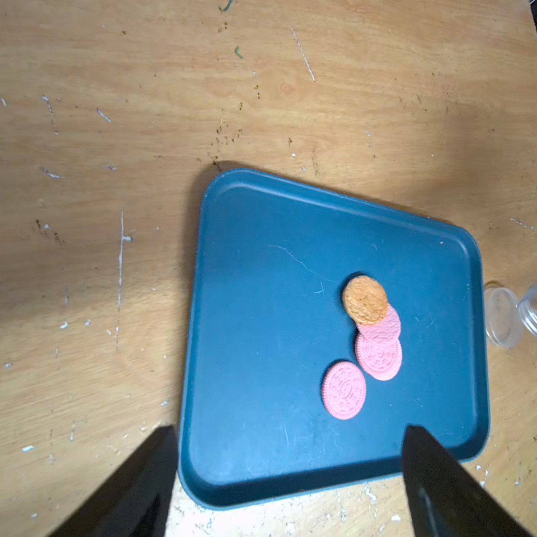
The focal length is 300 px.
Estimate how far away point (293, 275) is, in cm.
24.8
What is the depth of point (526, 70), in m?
0.47
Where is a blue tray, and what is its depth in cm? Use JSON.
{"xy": [290, 237], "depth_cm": 25.1}
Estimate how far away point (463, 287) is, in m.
0.34
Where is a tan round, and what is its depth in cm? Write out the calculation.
Location: (364, 297)
Edges: (354, 278), (376, 322)
Span in pixels = sqrt((376 - 354)**2 + (322 - 278)**2) = 49 px
True span ~ 4.1 cm
Distance = focal length * true span / span in pixels = 300 * 4.1 / 49 = 25.1 cm
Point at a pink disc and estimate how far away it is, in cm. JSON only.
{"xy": [343, 385], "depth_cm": 25.0}
